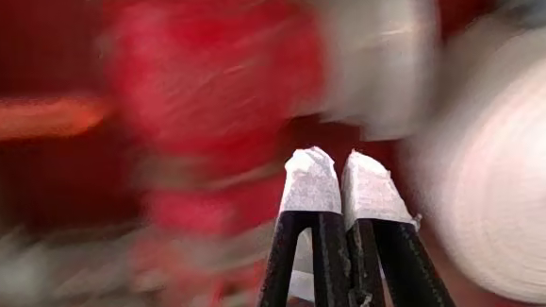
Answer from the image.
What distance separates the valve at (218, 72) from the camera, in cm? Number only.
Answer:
29.8
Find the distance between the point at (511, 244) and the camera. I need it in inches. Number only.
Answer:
14.2
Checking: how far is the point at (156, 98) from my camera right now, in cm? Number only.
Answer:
30.2
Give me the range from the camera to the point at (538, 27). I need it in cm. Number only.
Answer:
33.0
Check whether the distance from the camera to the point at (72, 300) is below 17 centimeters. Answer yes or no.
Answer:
No.
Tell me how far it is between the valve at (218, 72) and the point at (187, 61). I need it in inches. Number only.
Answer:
0.6
